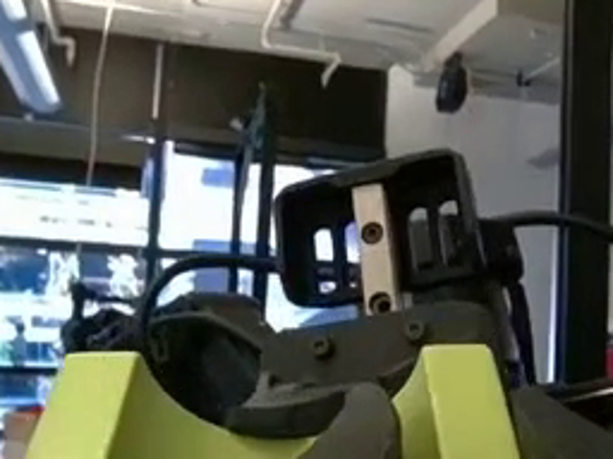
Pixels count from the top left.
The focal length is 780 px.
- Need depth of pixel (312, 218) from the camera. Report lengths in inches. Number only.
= 9.0
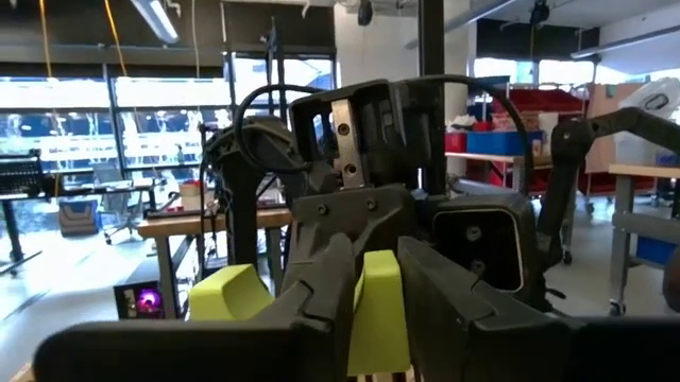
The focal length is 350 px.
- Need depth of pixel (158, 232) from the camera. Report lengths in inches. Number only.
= 66.3
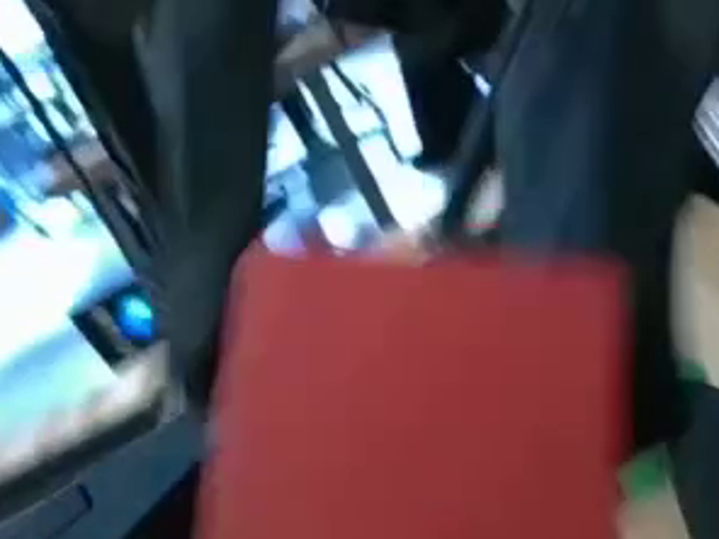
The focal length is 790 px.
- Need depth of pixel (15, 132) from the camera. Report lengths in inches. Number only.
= 158.8
